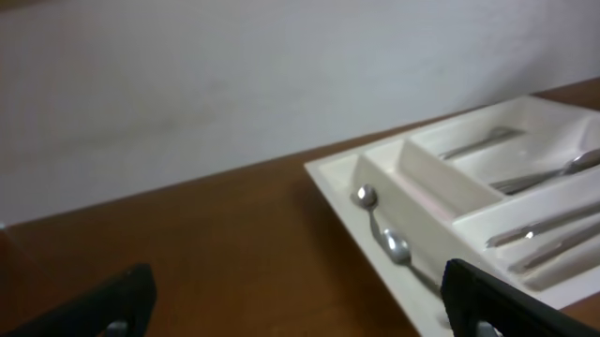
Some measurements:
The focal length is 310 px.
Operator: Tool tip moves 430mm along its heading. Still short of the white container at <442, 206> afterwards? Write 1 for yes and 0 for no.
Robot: 0
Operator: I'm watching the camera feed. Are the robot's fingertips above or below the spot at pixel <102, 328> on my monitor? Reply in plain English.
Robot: The robot's fingertips appear above the spot at pixel <102, 328> in the photo.
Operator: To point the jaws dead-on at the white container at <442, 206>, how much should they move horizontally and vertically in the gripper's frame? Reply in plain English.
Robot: It's 195mm to the right and 156mm down.
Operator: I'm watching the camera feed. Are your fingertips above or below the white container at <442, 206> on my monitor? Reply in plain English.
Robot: In the image, the fingertips are below the white container at <442, 206>.
